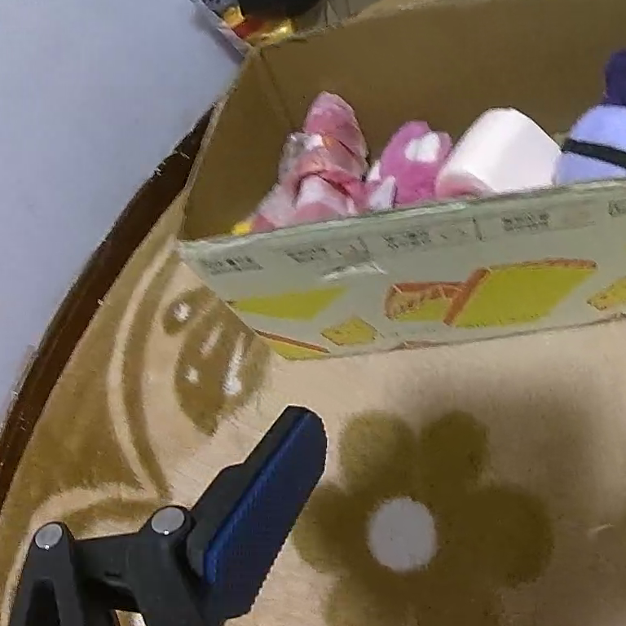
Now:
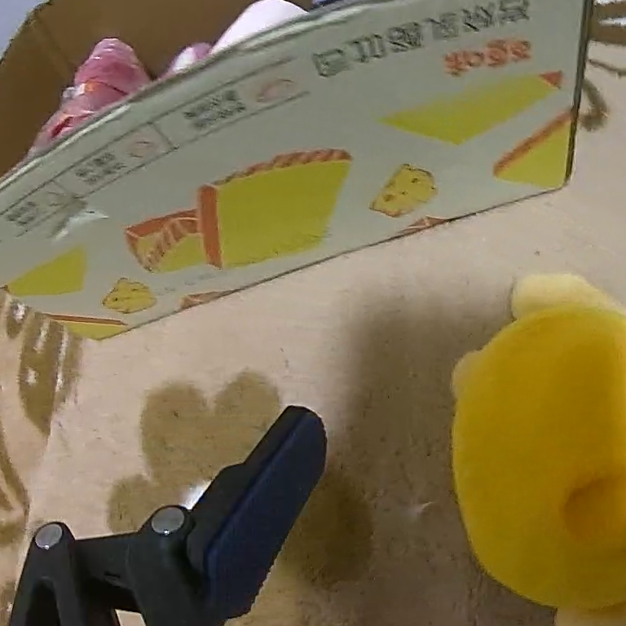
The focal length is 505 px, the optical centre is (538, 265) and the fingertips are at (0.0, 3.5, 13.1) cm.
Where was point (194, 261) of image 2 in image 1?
[432, 317]
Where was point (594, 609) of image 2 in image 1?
out of view
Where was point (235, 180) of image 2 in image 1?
[508, 268]
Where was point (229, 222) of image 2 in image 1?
[481, 295]
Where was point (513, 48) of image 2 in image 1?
out of view
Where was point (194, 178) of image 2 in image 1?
[477, 261]
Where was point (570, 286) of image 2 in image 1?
out of view
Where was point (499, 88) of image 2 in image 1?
out of view
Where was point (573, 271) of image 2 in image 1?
out of view
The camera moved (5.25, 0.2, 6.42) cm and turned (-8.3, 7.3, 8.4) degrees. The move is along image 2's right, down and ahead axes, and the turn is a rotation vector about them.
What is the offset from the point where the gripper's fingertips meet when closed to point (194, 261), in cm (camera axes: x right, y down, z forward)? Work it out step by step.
In image 1: (432, 317)
Lens distortion: too large to triangulate
Depth ≈ 15.5 cm
Right of the camera ≈ -12.7 cm
Down from the camera ≈ -0.2 cm
From the fingertips = (right, down, depth) − fingertips = (-12.7, -0.2, 15.5) − (0.0, 3.5, 13.1) = (-12.7, -3.7, 2.4) cm
Would the fingertips close on that exact spot? no
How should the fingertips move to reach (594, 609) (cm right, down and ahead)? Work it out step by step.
In image 1: out of view, so can't triangulate
Depth ≈ 11.3 cm
Right of the camera ≈ 1.5 cm
Down from the camera ≈ 9.3 cm
From the fingertips = (right, down, depth) − fingertips = (1.5, 9.3, 11.3) − (0.0, 3.5, 13.1) = (1.5, 5.8, -1.8) cm
Would the fingertips close on that exact spot? no
